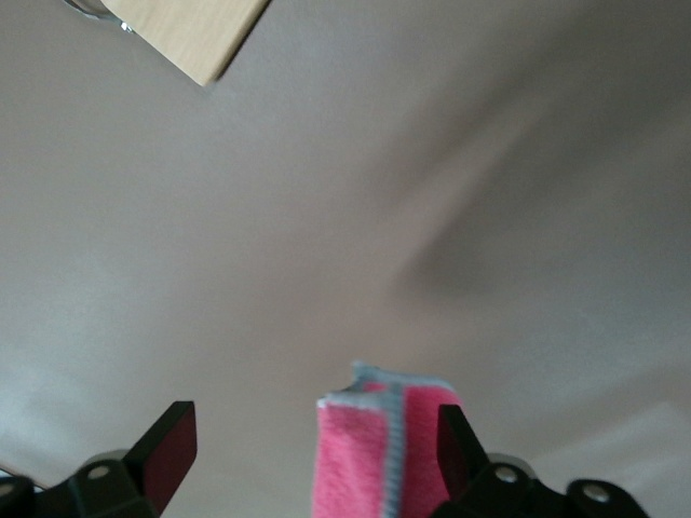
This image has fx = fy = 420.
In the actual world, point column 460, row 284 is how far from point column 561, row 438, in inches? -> 9.6 inches
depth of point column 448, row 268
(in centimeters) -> 37.1 centimeters
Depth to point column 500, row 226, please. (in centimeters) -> 34.6 centimeters
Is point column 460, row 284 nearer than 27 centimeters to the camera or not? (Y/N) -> N
